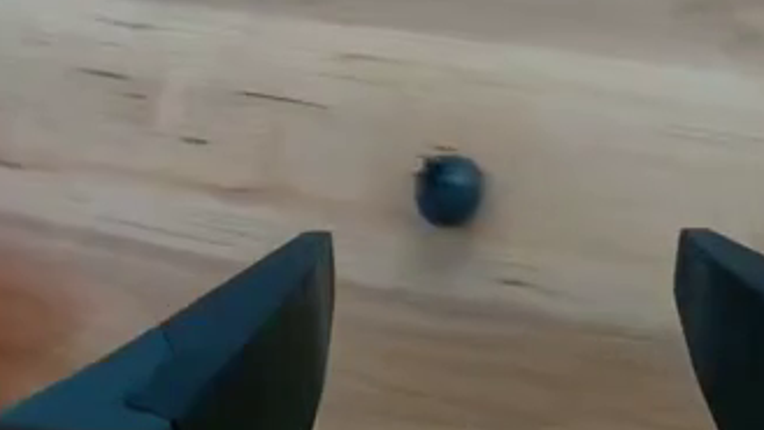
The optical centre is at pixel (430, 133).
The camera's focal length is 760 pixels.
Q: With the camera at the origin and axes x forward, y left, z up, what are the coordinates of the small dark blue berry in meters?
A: (0.153, -0.001, -0.012)
